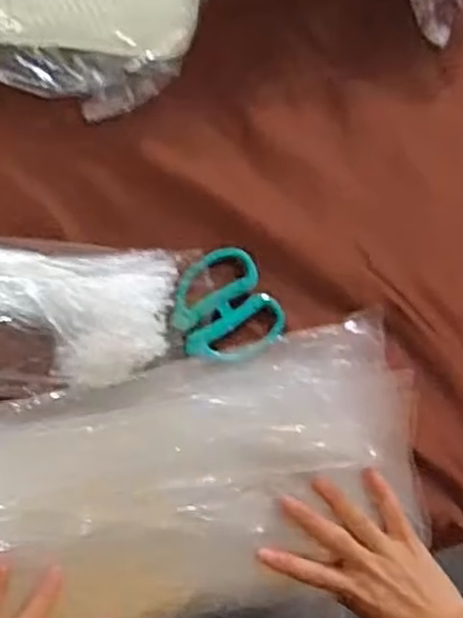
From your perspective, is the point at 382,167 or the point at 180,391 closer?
the point at 180,391

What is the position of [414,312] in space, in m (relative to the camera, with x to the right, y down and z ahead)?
(0.149, 0.006, 0.625)

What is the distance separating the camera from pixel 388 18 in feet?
2.094

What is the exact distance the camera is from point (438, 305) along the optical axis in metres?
0.628

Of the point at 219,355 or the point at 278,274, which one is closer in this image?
the point at 219,355

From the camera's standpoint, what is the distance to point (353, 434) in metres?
0.555

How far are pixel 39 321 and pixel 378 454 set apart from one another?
0.283 metres

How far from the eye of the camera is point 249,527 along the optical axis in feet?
1.814

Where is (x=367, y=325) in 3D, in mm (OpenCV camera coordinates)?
(100, 16, 556)

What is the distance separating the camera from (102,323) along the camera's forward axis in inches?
20.17

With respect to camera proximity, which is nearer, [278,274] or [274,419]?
[274,419]

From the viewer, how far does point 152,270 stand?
0.528m

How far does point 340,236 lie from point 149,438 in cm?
23.8

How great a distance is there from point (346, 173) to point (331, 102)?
0.059 m

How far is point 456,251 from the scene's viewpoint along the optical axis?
0.632m

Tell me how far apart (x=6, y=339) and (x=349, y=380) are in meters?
0.262

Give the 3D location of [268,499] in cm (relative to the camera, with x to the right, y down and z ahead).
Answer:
(2.9, 15.4, 56.2)

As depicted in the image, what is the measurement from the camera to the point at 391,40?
64.3cm

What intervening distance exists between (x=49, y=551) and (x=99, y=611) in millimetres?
59

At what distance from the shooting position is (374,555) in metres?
0.552

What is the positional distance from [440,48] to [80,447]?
444mm
